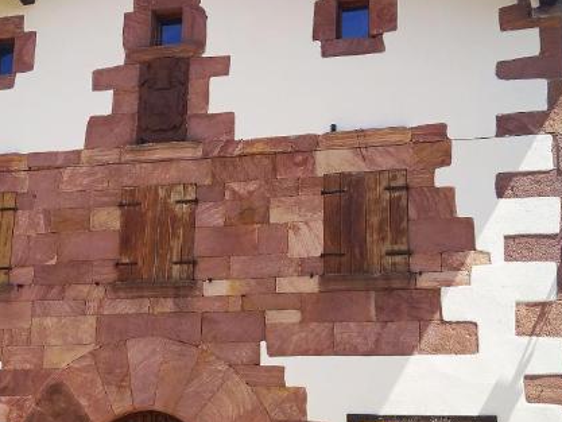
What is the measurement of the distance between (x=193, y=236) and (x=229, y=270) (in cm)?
60

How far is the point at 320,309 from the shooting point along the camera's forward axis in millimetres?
10877

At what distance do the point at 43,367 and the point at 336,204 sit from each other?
3.71 m

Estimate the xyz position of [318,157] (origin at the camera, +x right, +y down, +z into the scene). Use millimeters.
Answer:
(405, -590, 11433)

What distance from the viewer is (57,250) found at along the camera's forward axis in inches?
466

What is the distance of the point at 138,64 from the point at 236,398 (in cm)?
419

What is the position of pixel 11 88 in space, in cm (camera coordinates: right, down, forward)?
(-334, -152, 1271)

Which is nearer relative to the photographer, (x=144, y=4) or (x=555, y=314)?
(x=555, y=314)

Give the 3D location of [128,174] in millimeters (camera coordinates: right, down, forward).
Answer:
(-1758, -420, 11899)

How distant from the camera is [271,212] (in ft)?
37.3

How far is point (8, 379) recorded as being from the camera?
11.5 metres

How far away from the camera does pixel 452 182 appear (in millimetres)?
11004

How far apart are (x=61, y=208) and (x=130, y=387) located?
231 cm

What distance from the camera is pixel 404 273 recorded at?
1078cm

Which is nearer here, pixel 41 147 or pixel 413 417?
pixel 413 417

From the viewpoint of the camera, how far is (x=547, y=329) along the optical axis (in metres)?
10.4

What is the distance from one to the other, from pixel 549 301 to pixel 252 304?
3006 millimetres

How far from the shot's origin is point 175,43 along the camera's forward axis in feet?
40.7

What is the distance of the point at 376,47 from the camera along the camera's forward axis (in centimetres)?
1168

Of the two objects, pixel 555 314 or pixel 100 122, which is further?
pixel 100 122

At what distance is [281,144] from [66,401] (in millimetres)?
3678
